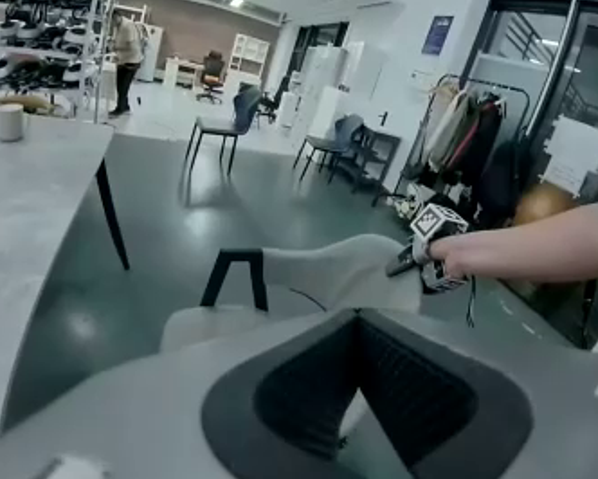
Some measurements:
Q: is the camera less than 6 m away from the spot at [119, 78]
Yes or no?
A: Yes
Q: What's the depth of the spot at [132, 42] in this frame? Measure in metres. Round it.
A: Approximately 3.0 m
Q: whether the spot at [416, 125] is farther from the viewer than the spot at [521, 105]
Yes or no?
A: Yes
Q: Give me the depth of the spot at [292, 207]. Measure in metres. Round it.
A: Approximately 2.5 m
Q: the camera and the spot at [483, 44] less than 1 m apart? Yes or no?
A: No
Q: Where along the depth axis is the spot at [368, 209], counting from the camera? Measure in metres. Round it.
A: Approximately 2.9 m
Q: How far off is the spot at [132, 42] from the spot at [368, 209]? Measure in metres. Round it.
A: Approximately 3.9 m
